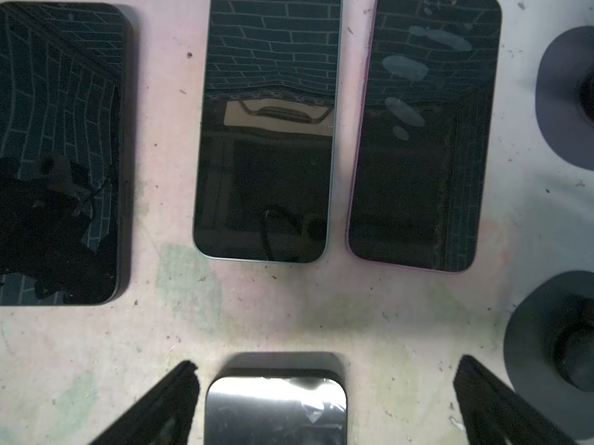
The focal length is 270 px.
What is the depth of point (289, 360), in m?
0.144
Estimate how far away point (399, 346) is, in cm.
14.6
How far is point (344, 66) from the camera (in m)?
0.153
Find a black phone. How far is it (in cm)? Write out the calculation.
Location: (53, 243)
Edge pixels: (50, 304), (58, 2)
Span in the image = √((58 − 50)² + (304 − 2)²) = 302 px
Actual span ≈ 14.9 cm
Distance = focal length × actual span / span in the image = 270 × 14.9 / 302 = 13.3 cm
